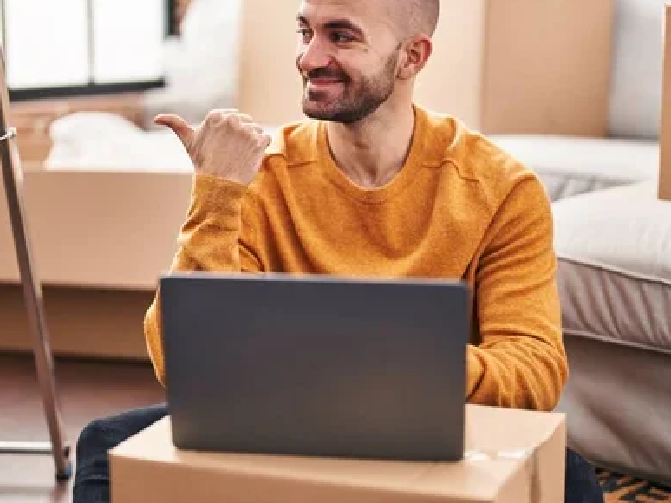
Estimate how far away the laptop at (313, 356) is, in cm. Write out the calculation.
Opposite edges: (164, 360), (465, 371)
Real span ~ 25.3 cm
Span in the image = sqrt((465 - 164)**2 + (371 - 360)**2) = 301 px
Focal length ~ 1310 px
Depth = focal length * real span / span in the image = 1310 * 25.3 / 301 = 110.1 cm
